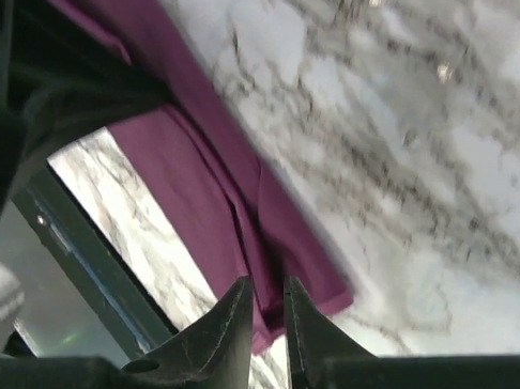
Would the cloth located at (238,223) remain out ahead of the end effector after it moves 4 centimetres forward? yep
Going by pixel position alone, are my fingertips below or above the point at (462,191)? below
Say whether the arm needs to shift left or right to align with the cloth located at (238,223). left
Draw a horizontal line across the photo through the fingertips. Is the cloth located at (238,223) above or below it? above
